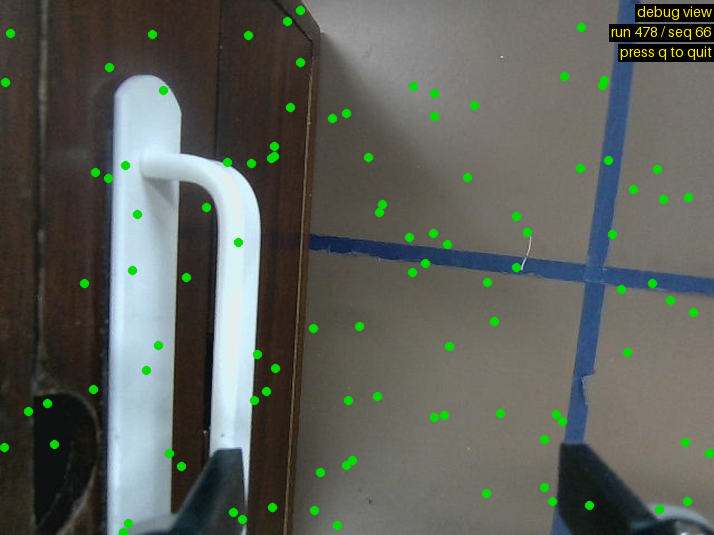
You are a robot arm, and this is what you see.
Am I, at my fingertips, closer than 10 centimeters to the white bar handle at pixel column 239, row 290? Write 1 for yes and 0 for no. 1
